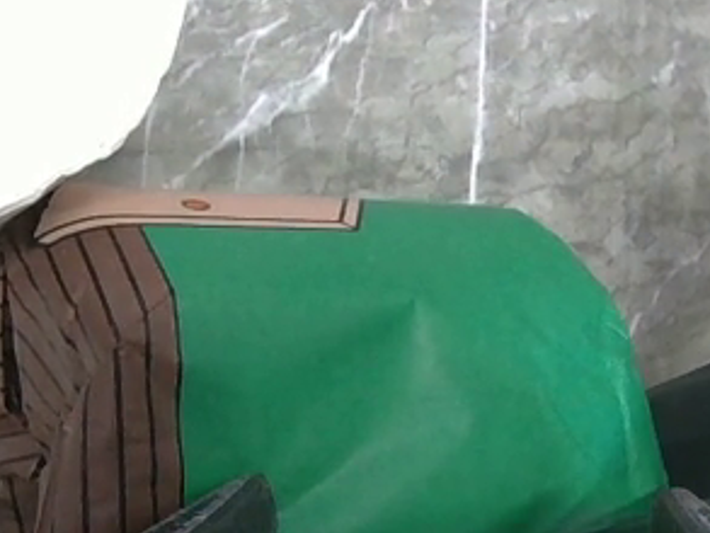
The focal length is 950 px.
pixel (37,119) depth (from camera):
13.8 centimeters
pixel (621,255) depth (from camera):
34.7 centimeters
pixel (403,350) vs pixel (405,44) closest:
pixel (403,350)
